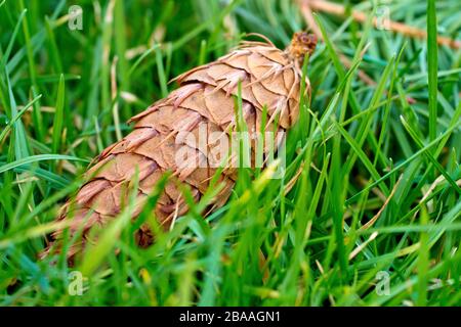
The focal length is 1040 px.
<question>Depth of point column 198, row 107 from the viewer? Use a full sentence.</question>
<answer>By my estimate, point column 198, row 107 is 224 mm from the camera.</answer>
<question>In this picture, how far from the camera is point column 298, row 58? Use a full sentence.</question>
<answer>Point column 298, row 58 sits 240 mm from the camera.</answer>
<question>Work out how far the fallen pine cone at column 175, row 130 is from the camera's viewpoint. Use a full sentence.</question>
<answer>The z-distance from the camera to the fallen pine cone at column 175, row 130 is 220 mm.</answer>
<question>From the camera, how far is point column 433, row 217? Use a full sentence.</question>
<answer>The image puts point column 433, row 217 at a depth of 232 mm.</answer>
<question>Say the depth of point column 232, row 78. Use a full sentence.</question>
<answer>The z-distance from the camera to point column 232, row 78 is 227 mm.</answer>
